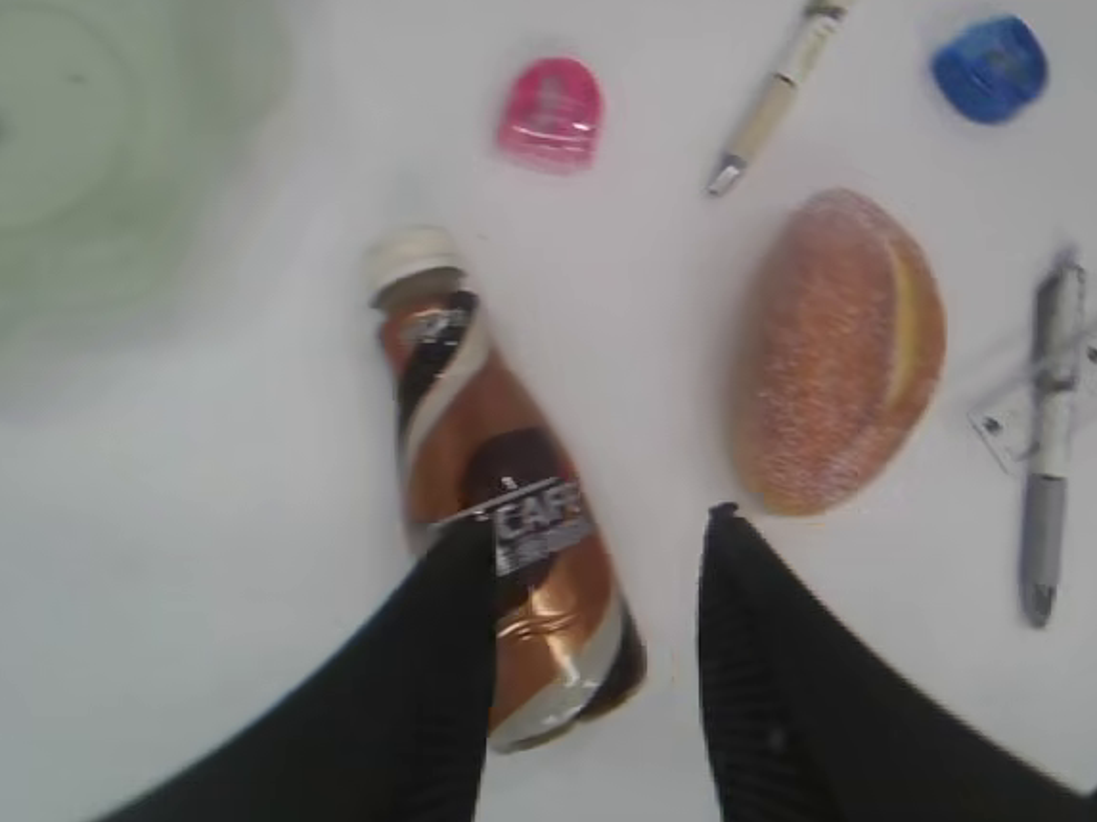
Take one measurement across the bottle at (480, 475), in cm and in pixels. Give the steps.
Real span ≈ 15.8 cm
Edges: (388, 239), (576, 719)
Apparent span = sqrt((576 - 388)^2 + (719 - 239)^2) = 516 px
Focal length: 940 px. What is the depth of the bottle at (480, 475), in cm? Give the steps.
Depth = focal length * real span / apparent span = 940 * 15.8 / 516 = 28.8 cm
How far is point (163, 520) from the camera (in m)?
0.321
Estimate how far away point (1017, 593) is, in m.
0.345
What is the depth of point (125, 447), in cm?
32.5
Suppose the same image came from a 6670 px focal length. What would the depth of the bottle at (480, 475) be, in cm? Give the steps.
Depth = focal length * real span / apparent span = 6670 * 15.8 / 516 = 204.2 cm
